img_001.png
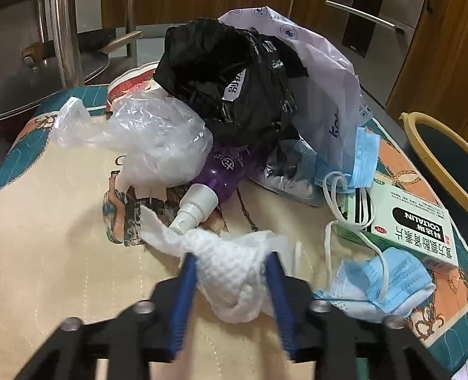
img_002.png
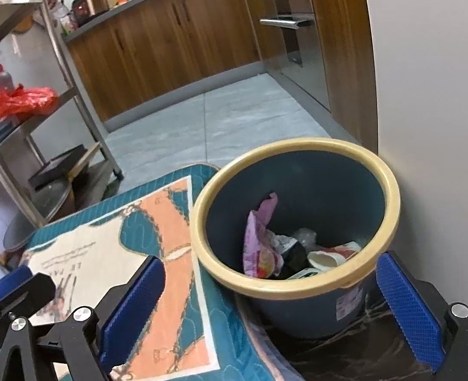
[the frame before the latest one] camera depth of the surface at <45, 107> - 25.2cm
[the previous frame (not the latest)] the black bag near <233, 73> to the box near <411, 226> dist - 18.9cm
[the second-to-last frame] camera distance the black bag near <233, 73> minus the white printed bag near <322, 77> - 2.6cm
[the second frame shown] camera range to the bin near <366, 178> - 32.3cm
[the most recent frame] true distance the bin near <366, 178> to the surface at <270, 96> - 108.8cm
